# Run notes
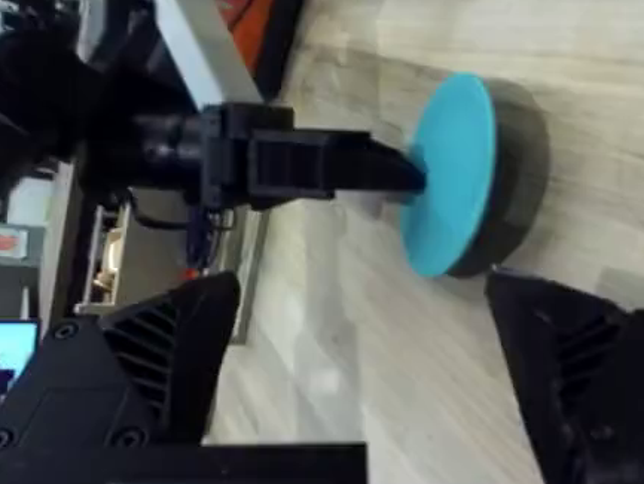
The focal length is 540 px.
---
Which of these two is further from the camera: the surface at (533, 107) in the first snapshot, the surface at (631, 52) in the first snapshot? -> surface at (533, 107) in the first snapshot
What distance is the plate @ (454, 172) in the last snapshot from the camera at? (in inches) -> 11.5
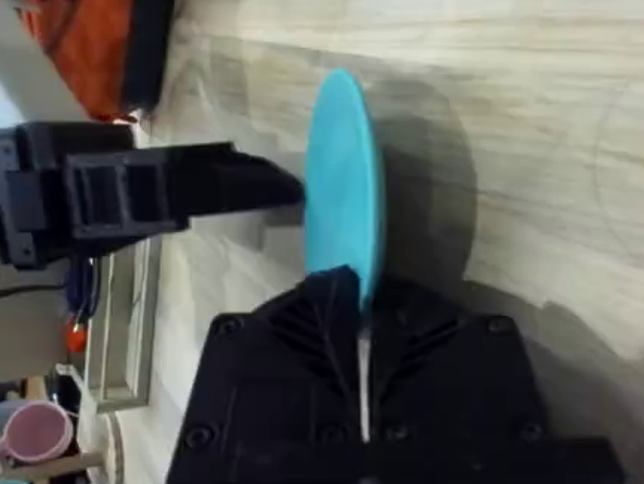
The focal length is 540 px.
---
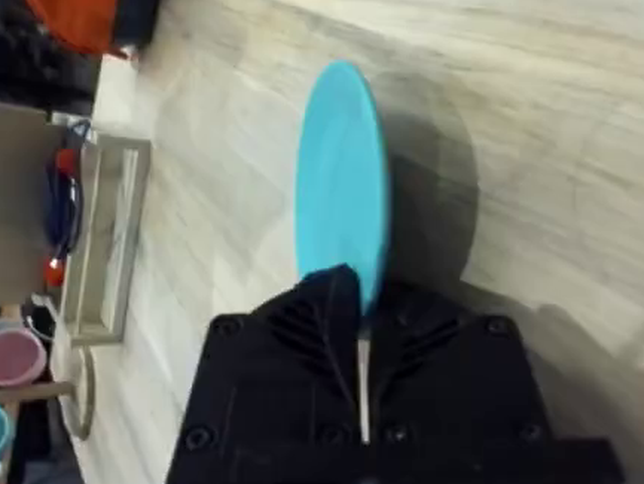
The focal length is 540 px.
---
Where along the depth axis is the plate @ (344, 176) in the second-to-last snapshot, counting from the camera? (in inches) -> 7.9
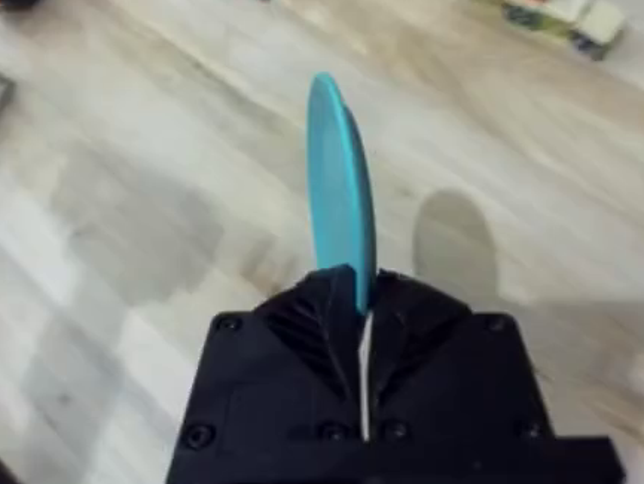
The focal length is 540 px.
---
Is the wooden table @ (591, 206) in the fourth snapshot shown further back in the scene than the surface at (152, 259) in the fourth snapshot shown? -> no
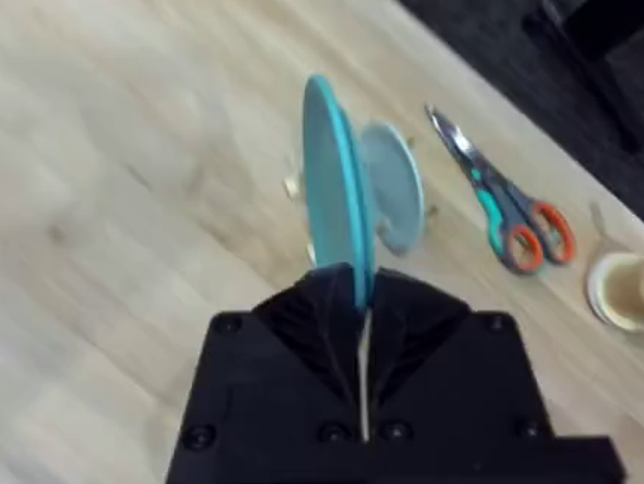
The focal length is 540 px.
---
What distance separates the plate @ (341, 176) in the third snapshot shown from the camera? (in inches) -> 8.1
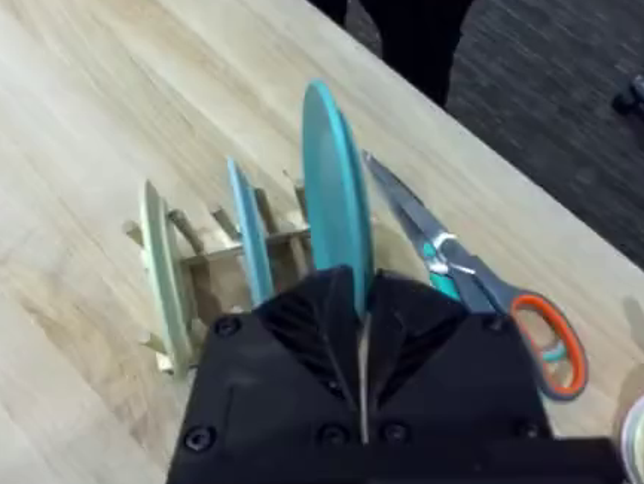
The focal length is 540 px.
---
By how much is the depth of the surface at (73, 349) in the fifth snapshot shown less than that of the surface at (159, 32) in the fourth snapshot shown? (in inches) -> 4.2
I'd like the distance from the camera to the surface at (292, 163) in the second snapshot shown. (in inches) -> 11.8
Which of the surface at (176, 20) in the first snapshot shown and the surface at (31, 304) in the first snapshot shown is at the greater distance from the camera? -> surface at (31, 304) in the first snapshot shown
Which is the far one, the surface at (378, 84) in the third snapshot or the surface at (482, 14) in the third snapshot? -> surface at (378, 84) in the third snapshot
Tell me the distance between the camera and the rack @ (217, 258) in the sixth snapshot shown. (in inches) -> 15.1
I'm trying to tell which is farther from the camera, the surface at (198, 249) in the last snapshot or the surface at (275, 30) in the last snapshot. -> surface at (275, 30) in the last snapshot
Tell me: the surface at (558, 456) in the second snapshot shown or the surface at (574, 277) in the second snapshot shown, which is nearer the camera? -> surface at (558, 456) in the second snapshot shown
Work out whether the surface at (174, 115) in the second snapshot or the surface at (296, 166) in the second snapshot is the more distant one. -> surface at (174, 115) in the second snapshot
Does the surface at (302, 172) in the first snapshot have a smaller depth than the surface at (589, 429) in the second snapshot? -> no
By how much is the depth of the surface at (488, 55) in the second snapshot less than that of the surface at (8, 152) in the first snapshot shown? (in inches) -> 5.4
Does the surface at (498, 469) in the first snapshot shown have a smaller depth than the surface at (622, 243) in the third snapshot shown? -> no
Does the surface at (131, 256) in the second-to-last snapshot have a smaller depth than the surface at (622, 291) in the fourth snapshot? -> no
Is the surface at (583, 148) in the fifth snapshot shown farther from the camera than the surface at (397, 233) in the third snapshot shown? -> yes
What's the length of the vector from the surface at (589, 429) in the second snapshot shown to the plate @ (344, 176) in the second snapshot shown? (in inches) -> 4.6
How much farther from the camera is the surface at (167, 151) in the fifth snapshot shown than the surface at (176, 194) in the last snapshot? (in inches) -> 4.3
